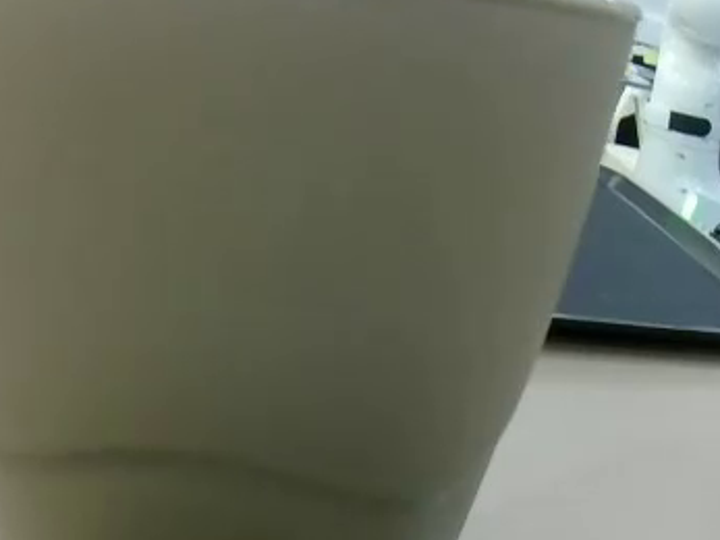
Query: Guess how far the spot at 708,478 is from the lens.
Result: Roughly 26.7 centimeters
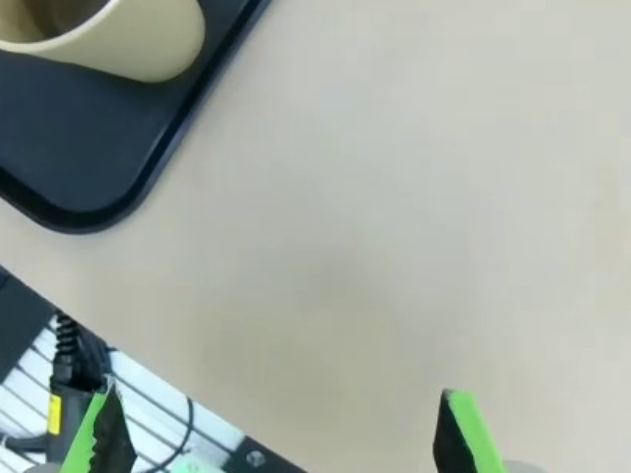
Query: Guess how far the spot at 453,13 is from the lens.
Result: Roughly 33.3 centimeters
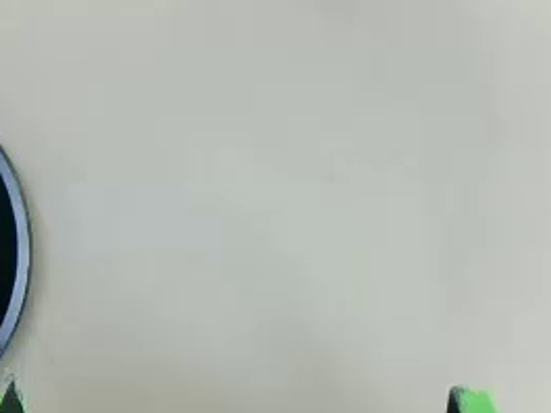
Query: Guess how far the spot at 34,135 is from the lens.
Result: Roughly 24.5 centimeters
